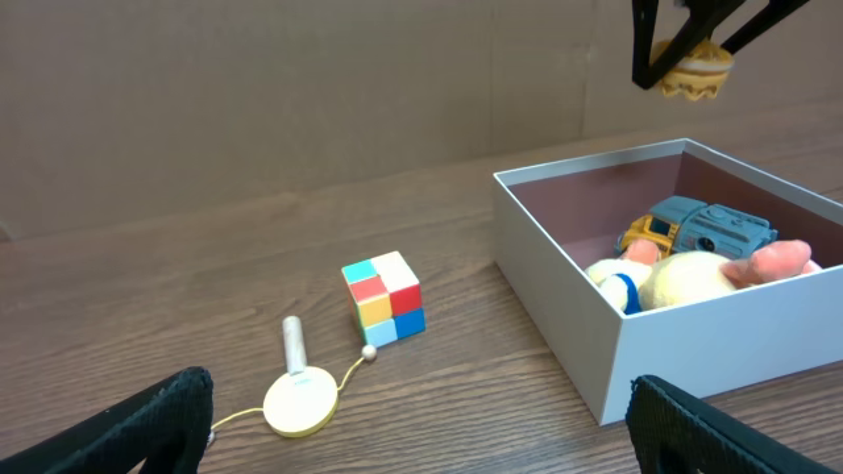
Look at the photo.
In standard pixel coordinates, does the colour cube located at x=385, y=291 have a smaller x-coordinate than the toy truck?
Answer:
Yes.
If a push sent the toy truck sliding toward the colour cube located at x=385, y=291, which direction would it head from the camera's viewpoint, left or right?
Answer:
Left.
